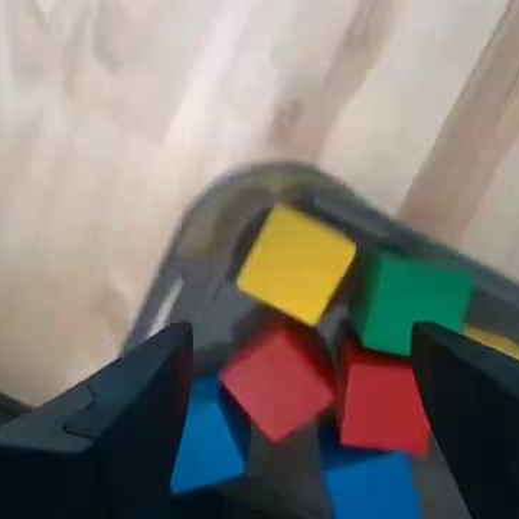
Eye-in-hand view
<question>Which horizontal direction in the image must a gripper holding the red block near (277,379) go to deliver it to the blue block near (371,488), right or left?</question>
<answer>right</answer>
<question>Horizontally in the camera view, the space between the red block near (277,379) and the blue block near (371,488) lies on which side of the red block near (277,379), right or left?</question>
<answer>right</answer>
